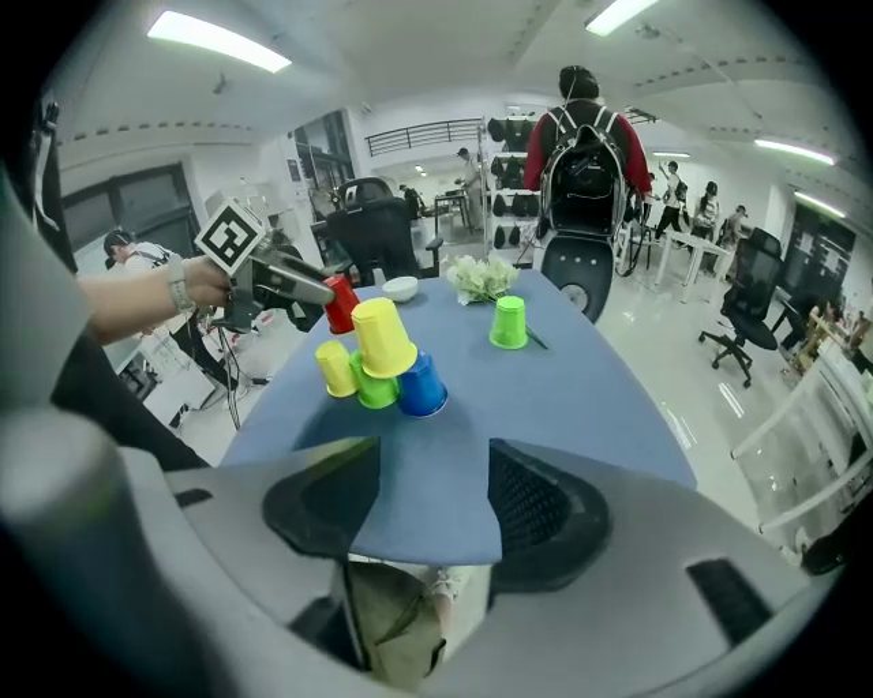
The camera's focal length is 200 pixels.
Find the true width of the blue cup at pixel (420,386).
around 0.060 m
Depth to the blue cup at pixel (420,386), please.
around 0.263 m
